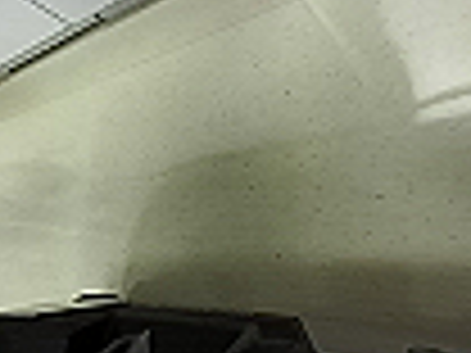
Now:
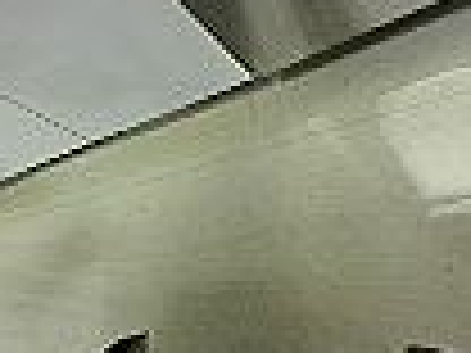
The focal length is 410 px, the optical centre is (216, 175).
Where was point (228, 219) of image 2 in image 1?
[218, 92]
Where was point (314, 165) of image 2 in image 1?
[311, 24]
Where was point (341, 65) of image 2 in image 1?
out of view
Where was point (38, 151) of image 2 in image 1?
[13, 40]
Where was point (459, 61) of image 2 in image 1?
out of view
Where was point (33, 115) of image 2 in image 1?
out of view
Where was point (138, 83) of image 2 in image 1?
out of view
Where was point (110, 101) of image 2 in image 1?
out of view
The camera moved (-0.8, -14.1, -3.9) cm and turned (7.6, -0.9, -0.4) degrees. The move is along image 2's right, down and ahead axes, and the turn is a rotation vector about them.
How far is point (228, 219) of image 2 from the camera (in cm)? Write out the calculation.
Match in image 1: (218, 92)
Lens distortion: small
With the camera's turn undone = (218, 92) rotated by (-7.6, 0.9, 0.4) degrees = (225, 147)
Shift in y = 147 - 219 = -72 px
Pixels from centre = 147 - 175 = -28 px
Depth = (focal length * move down - pixels from centre * move ahead) / shift = (410 * (-14.1) - (-28) * (-3.9)) / (-72) = (-5781 - 109.2) / (-72) = -5890.2 / (-72) = 81.8 cm
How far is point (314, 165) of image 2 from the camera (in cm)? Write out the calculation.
Match in image 1: (311, 24)
Lens distortion: small
With the camera's turn undone = (311, 24) rotated by (-7.6, 0.9, 0.4) degrees = (315, 83)
Shift in y = 83 - 165 = -82 px
Pixels from centre = 83 - 175 = -92 px
Depth = (focal length * move down - pixels from centre * move ahead) / shift = (410 * (-14.1) - (-92) * (-3.9)) / (-82) = (-5781 - 358.8) / (-82) = -6139.8 / (-82) = 74.9 cm
